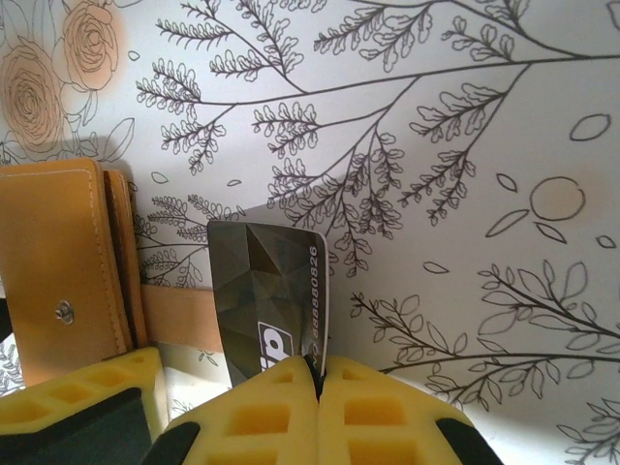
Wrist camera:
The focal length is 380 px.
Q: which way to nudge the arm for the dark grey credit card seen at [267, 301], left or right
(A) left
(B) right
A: (A)
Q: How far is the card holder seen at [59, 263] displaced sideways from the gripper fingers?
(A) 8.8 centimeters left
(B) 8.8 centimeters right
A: (A)
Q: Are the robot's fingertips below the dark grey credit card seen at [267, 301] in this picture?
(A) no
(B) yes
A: (B)
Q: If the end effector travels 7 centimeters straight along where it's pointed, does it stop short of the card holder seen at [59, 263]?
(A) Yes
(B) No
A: (B)
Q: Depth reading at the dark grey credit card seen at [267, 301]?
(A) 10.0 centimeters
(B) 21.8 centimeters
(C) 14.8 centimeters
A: (A)
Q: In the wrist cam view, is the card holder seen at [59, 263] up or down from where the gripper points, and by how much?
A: 0.8 centimeters up
